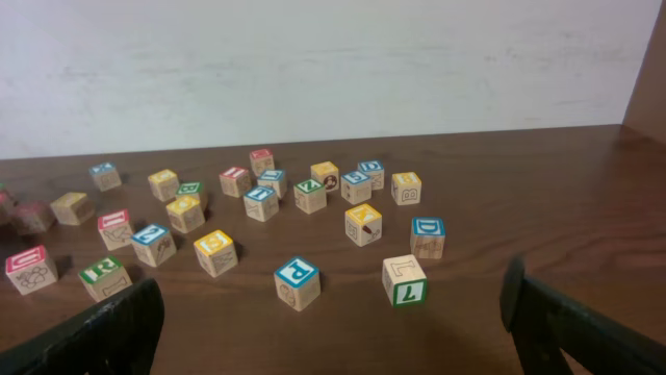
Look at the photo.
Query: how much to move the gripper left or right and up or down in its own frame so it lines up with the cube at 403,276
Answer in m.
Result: 0.062 meters right and 0.120 meters down
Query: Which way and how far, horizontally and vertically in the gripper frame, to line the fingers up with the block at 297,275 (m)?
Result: 0.030 meters left and 0.123 meters down
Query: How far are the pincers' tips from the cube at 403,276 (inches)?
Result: 8.3 inches
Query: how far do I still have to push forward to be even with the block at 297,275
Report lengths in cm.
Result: 16.4 centimeters
